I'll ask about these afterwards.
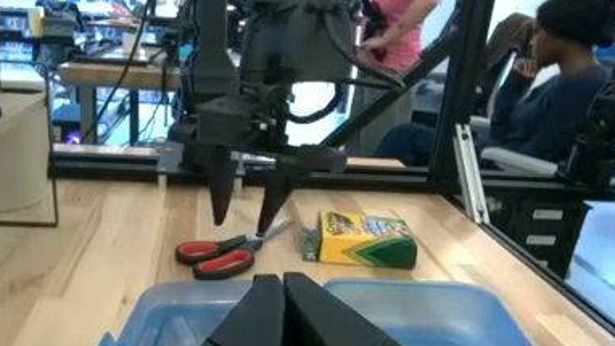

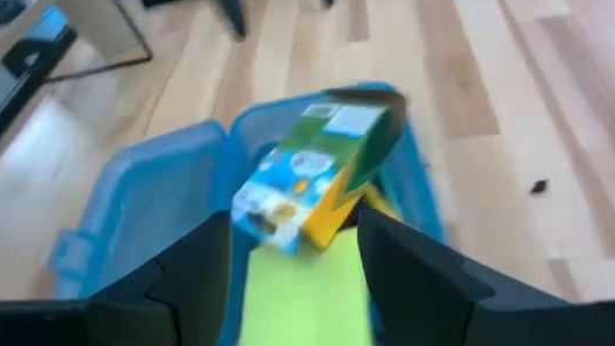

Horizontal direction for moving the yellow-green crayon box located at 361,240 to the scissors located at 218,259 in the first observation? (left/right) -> left
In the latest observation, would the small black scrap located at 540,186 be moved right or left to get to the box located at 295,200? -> left
